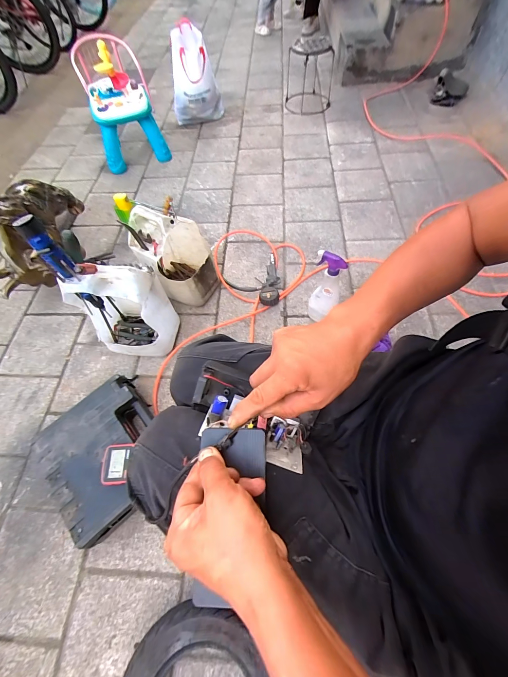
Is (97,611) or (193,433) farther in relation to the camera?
(97,611)

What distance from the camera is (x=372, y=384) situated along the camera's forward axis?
0.39 meters

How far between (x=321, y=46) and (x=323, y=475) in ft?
7.74

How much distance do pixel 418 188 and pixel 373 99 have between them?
83.0 cm

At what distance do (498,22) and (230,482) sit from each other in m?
2.60

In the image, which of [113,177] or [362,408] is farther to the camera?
[113,177]

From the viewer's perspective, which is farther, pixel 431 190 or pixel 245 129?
pixel 245 129

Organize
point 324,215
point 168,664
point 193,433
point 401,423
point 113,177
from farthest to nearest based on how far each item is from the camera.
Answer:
1. point 113,177
2. point 324,215
3. point 168,664
4. point 193,433
5. point 401,423

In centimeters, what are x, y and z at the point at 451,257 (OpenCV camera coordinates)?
(23.5, -9.6, 33.2)

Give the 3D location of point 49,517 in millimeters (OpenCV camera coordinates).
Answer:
(-528, 464, 724)

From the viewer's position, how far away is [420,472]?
251 millimetres

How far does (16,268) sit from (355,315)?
1066 mm

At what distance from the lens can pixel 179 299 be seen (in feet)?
3.31

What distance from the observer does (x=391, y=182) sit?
1.34 metres

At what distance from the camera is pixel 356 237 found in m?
1.18

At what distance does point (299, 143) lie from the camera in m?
1.54

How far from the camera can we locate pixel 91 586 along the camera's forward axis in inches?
25.87

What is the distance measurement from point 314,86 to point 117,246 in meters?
1.77

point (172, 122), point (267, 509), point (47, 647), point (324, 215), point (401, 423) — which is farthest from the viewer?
point (172, 122)

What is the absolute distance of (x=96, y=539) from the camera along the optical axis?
2.114 ft

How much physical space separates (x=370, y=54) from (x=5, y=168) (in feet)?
7.19

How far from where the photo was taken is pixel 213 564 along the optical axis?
219mm

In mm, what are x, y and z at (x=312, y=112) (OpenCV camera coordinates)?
(377, -1454, 1801)
